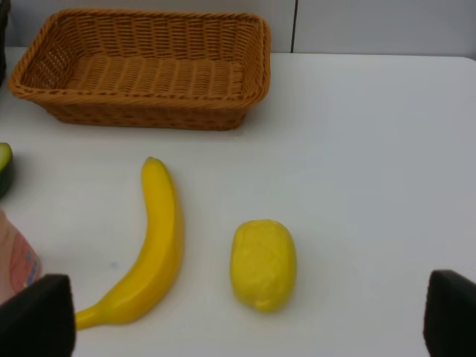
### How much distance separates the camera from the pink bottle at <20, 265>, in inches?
15.3in

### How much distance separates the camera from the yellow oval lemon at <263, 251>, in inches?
14.8in

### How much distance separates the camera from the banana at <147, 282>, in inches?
15.2in

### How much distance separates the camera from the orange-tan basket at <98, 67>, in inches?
24.9in

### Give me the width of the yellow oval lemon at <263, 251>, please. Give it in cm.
5.4cm

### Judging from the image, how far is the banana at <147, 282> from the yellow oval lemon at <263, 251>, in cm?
10.3cm

